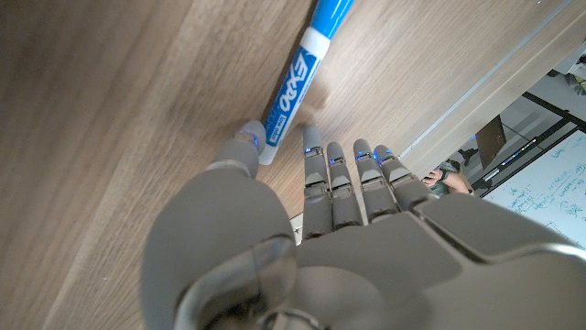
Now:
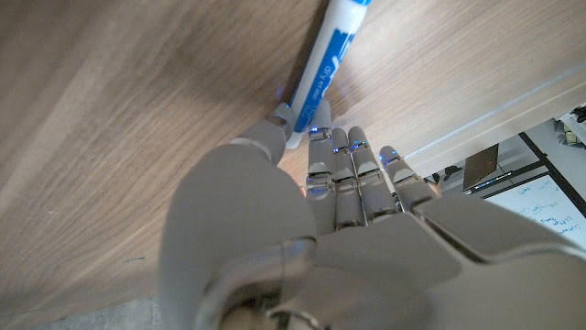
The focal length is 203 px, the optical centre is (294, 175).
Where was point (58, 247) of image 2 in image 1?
[111, 312]
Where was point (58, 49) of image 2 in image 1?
[105, 152]
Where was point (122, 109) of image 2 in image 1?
[149, 181]
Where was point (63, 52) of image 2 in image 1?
[109, 154]
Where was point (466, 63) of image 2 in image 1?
[416, 65]
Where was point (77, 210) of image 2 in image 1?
[124, 272]
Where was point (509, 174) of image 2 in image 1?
[534, 141]
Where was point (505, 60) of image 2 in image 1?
[453, 51]
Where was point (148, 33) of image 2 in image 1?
[160, 125]
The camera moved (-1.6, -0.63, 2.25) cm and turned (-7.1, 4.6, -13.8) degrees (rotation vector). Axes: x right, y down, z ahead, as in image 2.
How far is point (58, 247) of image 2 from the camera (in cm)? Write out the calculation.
In image 1: (111, 312)
Lens distortion: small, but non-square pixels can throw off triangulation
Estimated depth ~ 19.0 cm
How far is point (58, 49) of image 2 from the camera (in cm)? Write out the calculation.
In image 1: (105, 152)
Lens distortion: small, but non-square pixels can throw off triangulation
Estimated depth ~ 7.2 cm
